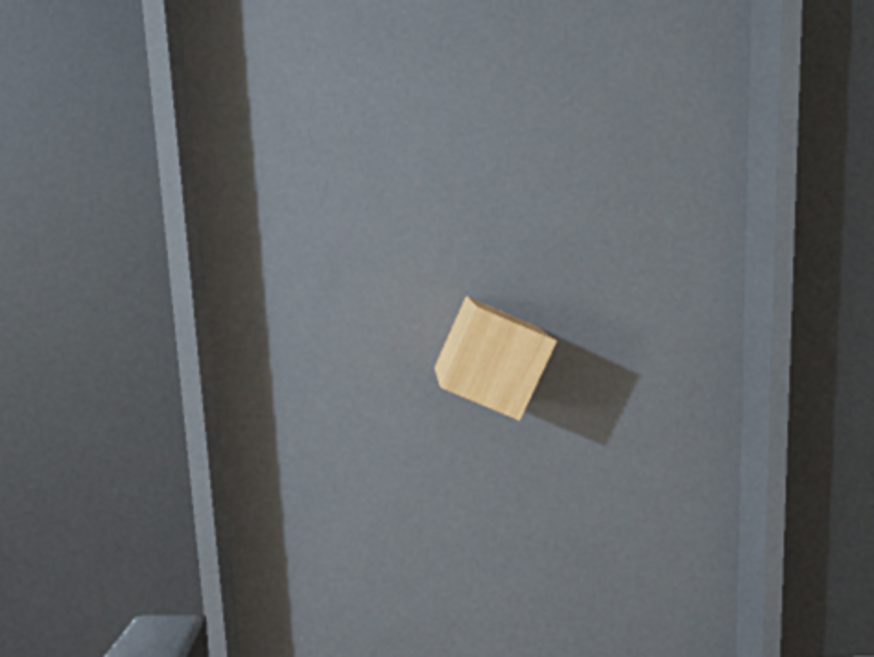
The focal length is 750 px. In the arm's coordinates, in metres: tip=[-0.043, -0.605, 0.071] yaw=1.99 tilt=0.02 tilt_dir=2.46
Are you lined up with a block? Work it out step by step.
Block: pixel (493, 358)
Where the gripper would land: (465, 384)
Gap right in the image: about 0.005 m
Gap up in the image: about 0.014 m
Image right, in the arm's axes = (cos(yaw), sin(yaw)) = (cos(1.99), sin(1.99)) = (-0.407, 0.913)
Image up, in the arm's axes = (-sin(yaw), cos(yaw)) = (-0.913, -0.407)
Move = gap right * image right + gap up * image up = 0.005 * (-0.407, 0.913) + 0.014 * (-0.913, -0.407) = (-0.015, -0.001) m
Goal = tip + move = (-0.043, -0.605) + (-0.015, -0.001) = (-0.058, -0.606) m
Length of the move = sqrt((-0.015)^2 + (-0.001)^2) = 0.015 m
Lined up (within 0.02 m)? 0.015 < 0.02, so yes
